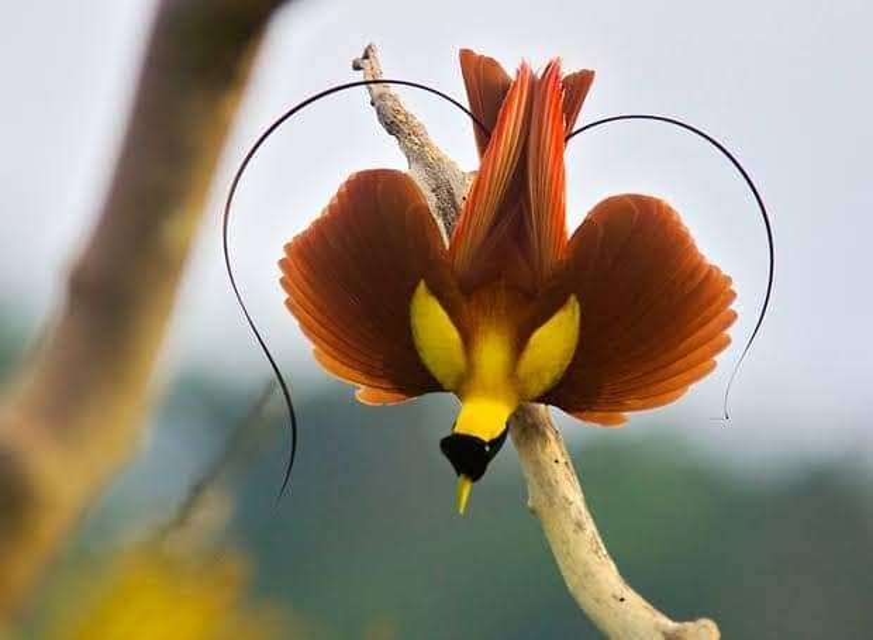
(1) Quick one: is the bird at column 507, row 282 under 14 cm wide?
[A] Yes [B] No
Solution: B
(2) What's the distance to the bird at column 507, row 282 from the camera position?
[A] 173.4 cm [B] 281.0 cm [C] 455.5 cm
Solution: A
